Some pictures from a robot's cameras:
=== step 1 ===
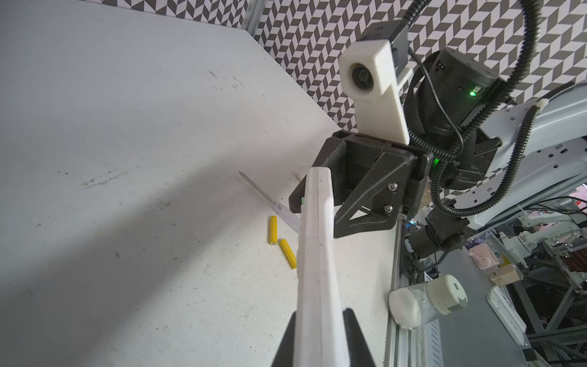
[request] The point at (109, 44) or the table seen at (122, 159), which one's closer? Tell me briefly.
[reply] the table seen at (122, 159)
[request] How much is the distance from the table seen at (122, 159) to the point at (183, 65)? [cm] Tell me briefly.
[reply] 25.8 centimeters
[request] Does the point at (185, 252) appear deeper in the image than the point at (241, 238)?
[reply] No
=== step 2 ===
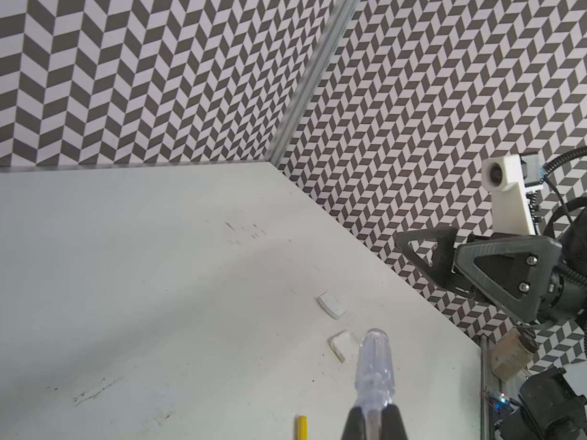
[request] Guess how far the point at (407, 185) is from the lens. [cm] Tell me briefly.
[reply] The depth is 75.8 centimeters.
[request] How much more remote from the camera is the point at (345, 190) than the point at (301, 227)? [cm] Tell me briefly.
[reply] Looks like 14.2 centimeters.
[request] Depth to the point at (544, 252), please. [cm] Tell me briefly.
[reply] That's 22.2 centimeters.
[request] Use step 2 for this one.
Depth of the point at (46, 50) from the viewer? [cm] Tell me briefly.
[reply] 45.4 centimeters.
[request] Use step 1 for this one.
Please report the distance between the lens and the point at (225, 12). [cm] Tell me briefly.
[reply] I'd estimate 68.4 centimeters.
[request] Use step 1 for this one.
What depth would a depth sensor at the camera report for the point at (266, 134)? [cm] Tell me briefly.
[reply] Depth: 45.3 centimeters.
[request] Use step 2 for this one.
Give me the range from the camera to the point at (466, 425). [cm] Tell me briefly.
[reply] Roughly 46.0 centimeters.
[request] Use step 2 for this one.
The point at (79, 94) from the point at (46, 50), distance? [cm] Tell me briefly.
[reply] Around 5.7 centimeters, point to point.
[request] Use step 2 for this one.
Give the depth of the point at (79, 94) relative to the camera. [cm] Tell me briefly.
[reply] It's 50.3 centimeters away.
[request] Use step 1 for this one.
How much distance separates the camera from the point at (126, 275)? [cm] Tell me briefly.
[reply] I'd say 20.4 centimeters.
